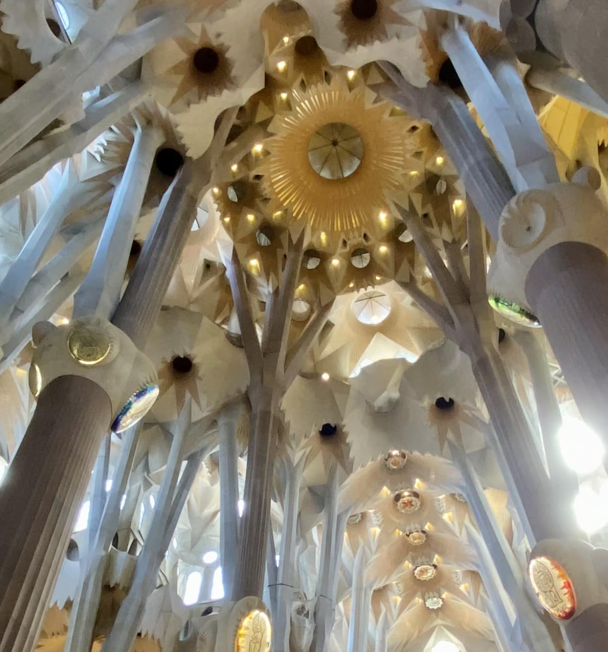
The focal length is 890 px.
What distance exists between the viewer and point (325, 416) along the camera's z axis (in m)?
16.9

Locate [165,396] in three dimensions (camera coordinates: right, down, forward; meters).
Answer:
(-2.34, 1.19, 14.98)

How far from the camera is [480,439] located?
16.4 meters

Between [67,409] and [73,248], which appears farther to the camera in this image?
[73,248]

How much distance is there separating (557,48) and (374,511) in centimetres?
1541

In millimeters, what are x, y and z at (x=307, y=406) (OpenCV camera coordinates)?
(51, 1516, 16943)

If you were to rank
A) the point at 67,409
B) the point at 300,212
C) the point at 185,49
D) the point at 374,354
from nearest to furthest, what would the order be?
the point at 67,409 → the point at 185,49 → the point at 300,212 → the point at 374,354

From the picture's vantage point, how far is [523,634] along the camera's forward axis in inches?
512

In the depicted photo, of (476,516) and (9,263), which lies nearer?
(9,263)

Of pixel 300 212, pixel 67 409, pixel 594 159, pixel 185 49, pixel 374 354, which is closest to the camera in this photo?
pixel 67 409

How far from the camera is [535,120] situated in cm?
848

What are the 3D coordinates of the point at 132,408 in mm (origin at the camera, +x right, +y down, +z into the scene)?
(-1753, 834, 9068)

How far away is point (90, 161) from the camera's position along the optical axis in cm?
1275

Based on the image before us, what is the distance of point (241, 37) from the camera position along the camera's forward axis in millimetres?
11168

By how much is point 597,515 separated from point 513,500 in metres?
4.82

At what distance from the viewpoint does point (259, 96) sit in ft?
45.9

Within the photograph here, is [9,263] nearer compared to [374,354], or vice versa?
[9,263]

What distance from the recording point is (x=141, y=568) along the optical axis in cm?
1251

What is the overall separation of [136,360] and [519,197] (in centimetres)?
356

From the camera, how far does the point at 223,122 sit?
40.1 feet

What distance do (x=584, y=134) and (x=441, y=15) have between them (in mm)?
3262

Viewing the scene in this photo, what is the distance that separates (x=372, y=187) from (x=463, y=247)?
2.04 metres

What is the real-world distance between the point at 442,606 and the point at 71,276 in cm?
1436
